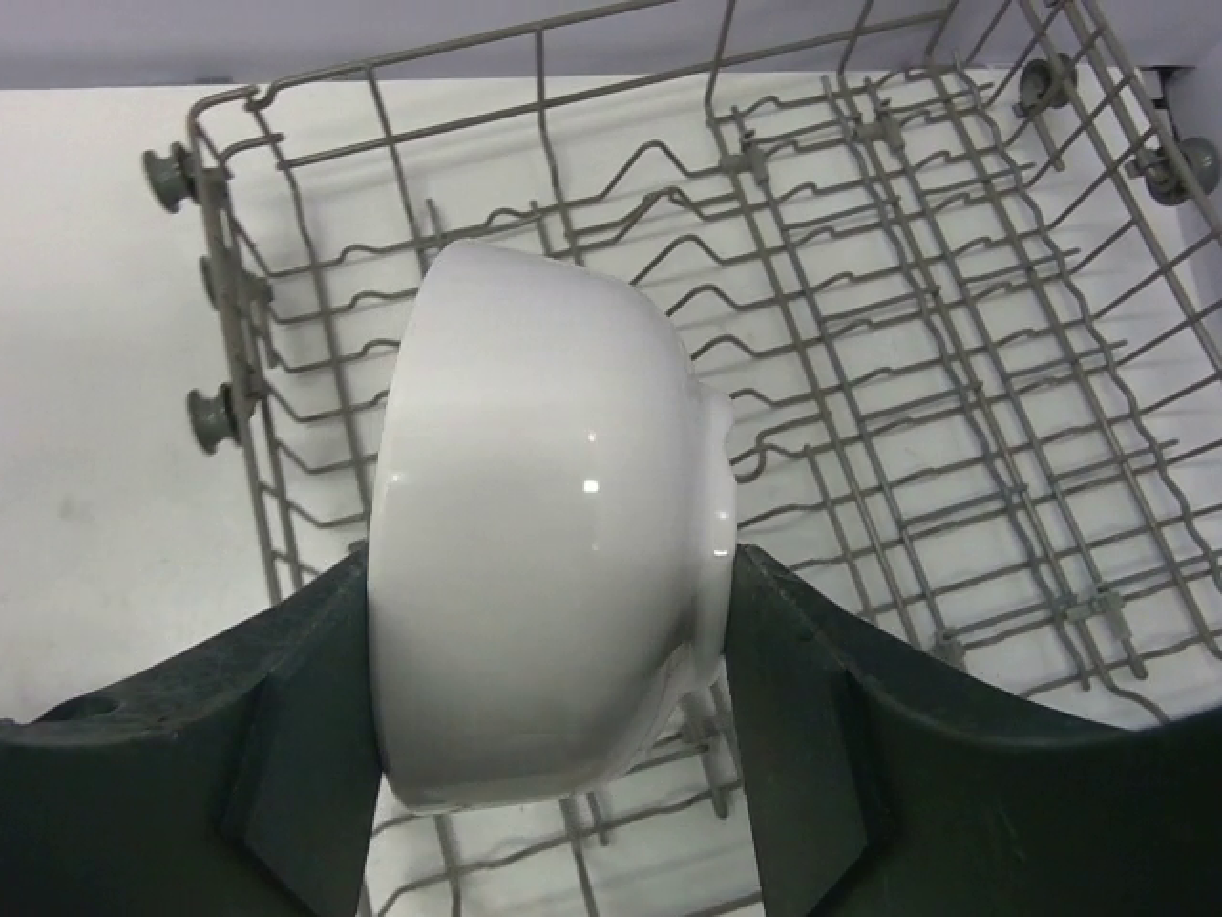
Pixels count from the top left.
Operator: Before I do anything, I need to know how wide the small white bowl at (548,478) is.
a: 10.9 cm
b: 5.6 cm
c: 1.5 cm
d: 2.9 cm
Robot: b
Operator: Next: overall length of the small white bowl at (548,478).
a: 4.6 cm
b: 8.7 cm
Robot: b
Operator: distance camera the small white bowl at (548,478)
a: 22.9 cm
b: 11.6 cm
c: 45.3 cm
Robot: b
